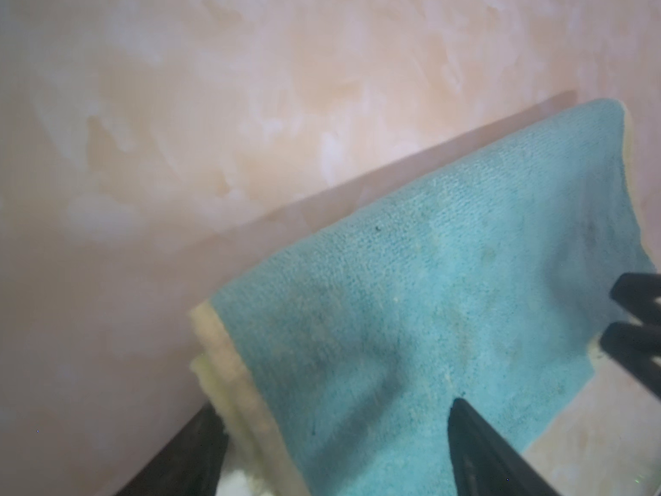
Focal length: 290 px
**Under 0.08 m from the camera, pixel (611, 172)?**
nope

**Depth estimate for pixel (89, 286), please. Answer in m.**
0.083 m

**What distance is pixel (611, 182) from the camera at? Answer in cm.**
18.5 cm

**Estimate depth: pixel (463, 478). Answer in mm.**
82 mm

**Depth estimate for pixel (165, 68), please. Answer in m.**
0.089 m

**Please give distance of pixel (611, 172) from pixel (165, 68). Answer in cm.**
25.2 cm

